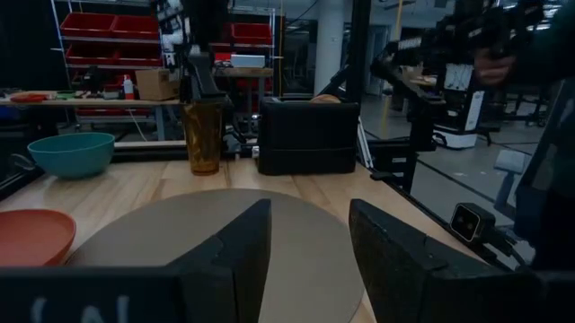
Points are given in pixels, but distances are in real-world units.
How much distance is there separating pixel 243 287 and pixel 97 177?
68.8 cm

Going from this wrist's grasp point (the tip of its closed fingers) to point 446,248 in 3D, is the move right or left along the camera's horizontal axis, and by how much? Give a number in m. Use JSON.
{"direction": "right", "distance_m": 0.027}

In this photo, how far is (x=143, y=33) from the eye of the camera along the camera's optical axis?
3.944 meters

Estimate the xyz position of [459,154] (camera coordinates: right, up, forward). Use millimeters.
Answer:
(2311, 128, 3927)

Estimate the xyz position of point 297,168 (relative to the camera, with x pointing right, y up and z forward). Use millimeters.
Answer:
(19, -9, 659)

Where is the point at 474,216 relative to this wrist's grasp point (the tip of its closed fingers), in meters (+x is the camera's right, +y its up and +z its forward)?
(0.251, -0.055, 0.297)

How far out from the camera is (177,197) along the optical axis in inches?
21.14

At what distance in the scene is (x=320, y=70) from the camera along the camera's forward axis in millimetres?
5357

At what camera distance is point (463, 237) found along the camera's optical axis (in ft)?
1.385

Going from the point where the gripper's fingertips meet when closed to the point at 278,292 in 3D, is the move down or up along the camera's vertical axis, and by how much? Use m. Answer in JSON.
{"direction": "down", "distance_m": 0.126}

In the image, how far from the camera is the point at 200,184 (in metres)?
0.601

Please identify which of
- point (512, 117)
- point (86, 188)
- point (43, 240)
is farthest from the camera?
point (512, 117)

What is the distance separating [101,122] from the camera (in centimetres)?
394.6

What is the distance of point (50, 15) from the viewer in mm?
3744

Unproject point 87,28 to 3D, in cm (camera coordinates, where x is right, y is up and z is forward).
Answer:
(-273.1, 184.2, 389.2)

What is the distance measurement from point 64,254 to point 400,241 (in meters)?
0.407

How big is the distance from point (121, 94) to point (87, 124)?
2.028m

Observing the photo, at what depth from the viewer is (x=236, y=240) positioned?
2.81 inches

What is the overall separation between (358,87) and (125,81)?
2.545m

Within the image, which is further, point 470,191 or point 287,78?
point 287,78

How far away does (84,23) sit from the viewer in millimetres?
3881

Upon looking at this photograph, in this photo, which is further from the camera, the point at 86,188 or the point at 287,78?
the point at 287,78

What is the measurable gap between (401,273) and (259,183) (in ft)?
1.814

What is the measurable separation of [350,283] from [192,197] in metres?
0.328

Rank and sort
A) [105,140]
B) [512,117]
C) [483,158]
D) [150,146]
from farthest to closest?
[512,117], [483,158], [150,146], [105,140]

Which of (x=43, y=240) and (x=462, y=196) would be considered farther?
(x=462, y=196)

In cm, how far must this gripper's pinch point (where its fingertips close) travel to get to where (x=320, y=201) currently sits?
44.2
